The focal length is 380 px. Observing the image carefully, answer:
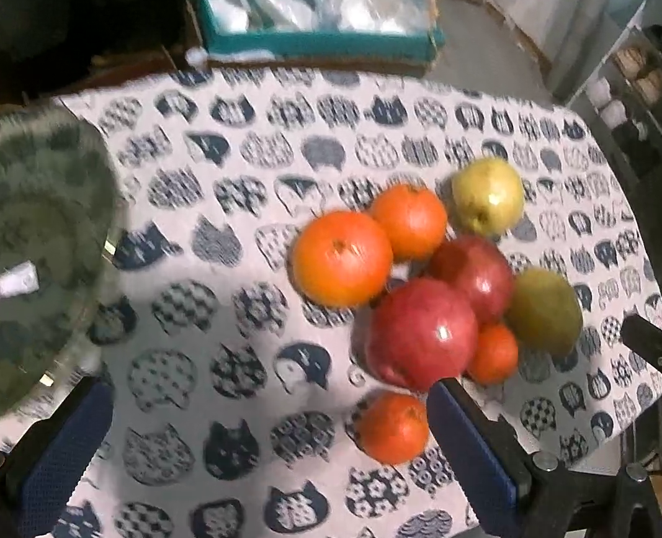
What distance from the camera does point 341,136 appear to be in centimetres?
33.3

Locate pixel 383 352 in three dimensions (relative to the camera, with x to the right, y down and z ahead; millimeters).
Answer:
(32, 50, 225)

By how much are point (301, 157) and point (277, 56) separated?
221 millimetres

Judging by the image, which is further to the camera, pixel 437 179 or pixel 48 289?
pixel 437 179

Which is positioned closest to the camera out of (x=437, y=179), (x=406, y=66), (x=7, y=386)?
(x=7, y=386)

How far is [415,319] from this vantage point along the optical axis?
21.6 cm

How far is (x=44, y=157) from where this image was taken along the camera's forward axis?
24.9 centimetres

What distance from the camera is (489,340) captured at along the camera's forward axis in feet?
0.844

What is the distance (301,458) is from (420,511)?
8.8 cm

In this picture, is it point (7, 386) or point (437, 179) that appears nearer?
point (7, 386)

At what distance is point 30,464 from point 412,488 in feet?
0.738

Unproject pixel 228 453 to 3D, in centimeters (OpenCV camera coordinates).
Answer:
(-5.5, 10.6, 19.4)

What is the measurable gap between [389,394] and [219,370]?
10.6 cm

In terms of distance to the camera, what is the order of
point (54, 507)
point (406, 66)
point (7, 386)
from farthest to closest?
point (406, 66)
point (7, 386)
point (54, 507)

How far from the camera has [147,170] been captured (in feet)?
0.824

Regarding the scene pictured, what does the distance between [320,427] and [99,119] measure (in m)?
0.305

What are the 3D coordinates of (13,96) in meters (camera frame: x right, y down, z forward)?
(-0.684, -0.396, 0.561)

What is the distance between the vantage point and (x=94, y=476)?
0.177 metres

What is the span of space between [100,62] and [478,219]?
0.788 m

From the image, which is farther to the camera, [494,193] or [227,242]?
[494,193]

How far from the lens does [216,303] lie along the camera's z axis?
23.0 cm

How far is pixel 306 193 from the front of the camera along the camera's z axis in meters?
0.302

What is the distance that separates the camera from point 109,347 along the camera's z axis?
8.10 inches
